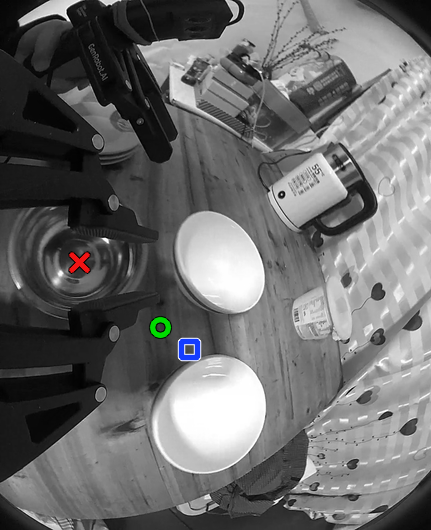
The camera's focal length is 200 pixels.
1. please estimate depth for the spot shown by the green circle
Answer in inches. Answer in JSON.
{"estimate_in": 7.9}
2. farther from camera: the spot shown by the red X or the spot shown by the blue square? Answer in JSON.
{"estimate": "spot shown by the blue square"}
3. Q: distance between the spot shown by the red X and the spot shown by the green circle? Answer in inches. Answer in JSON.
{"estimate_in": 4.2}
